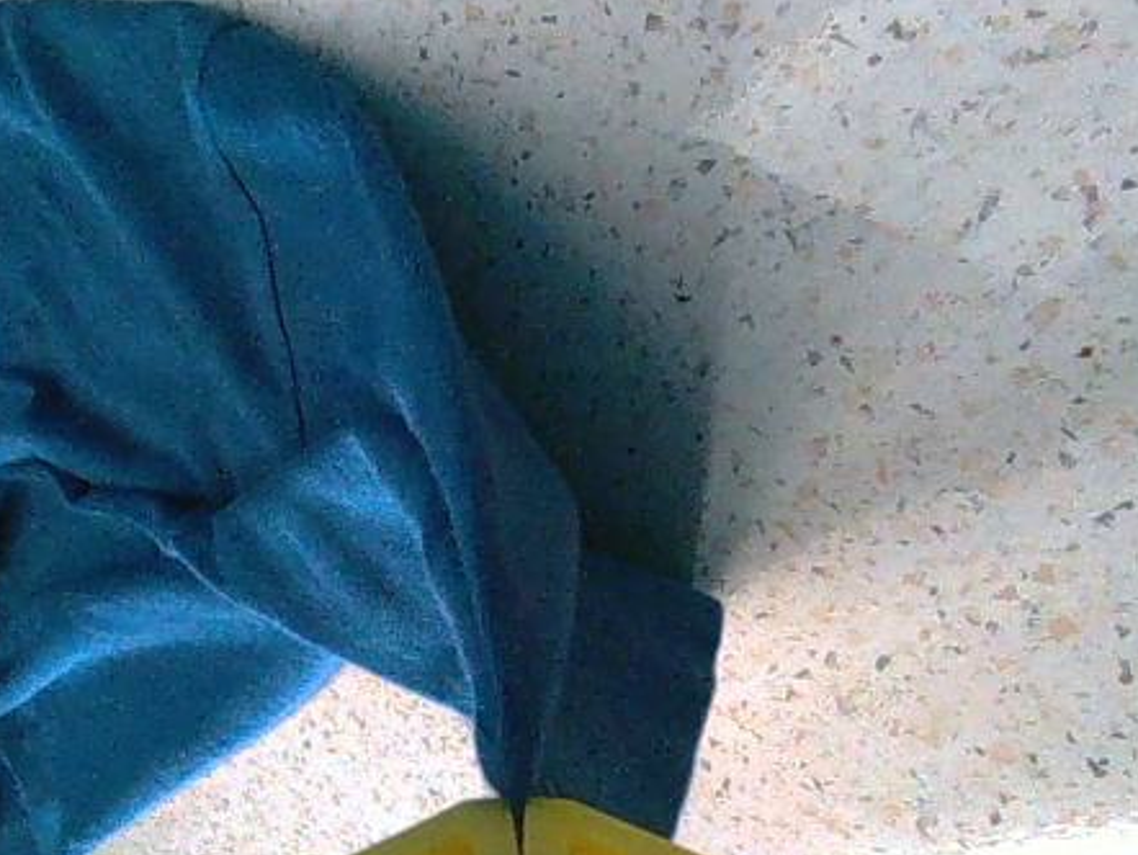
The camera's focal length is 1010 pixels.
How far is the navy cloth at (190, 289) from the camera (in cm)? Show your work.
Physical size ~ 20.6 cm
Edges: (163, 4), (234, 750)
Size in pixels = sqrt((234 - 163)**2 + (750 - 4)**2) = 749 px
Distance from the camera = focal length * physical size / size in pixels = 1010 * 20.6 / 749 = 27.8 cm
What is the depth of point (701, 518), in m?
0.186
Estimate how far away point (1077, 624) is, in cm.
14.8
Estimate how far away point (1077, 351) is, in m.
0.137
